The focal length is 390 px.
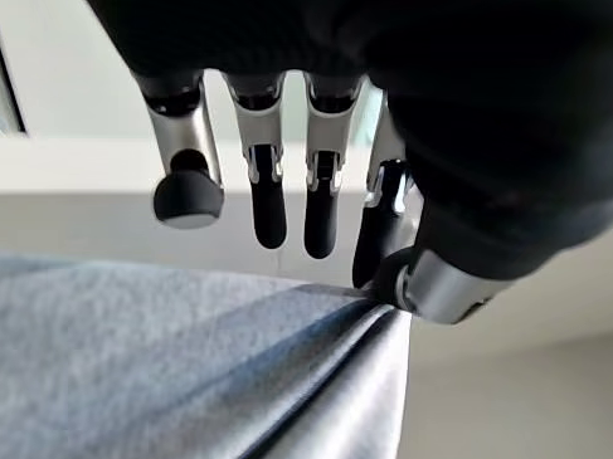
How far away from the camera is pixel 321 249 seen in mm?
170

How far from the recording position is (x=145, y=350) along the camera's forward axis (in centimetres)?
8.6

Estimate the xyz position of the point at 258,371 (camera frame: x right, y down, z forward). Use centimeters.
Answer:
(-1.1, 3.3, 9.0)

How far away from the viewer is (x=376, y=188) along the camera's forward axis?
0.13 meters

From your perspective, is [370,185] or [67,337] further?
[370,185]

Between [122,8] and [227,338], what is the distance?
6.8 cm

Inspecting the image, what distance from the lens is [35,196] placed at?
14.63 inches

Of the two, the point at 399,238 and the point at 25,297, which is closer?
the point at 25,297

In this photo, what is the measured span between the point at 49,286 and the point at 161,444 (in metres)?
0.04

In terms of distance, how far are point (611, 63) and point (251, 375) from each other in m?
0.08

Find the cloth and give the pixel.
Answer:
(220,375)

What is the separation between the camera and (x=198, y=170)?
4.95 inches

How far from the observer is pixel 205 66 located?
0.286ft

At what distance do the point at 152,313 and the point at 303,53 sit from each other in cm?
6.4

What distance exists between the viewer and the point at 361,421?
0.09 metres

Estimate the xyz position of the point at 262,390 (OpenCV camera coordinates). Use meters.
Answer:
(-0.010, 0.037, 0.087)

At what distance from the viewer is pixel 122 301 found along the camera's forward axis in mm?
90

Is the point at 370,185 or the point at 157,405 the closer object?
the point at 157,405
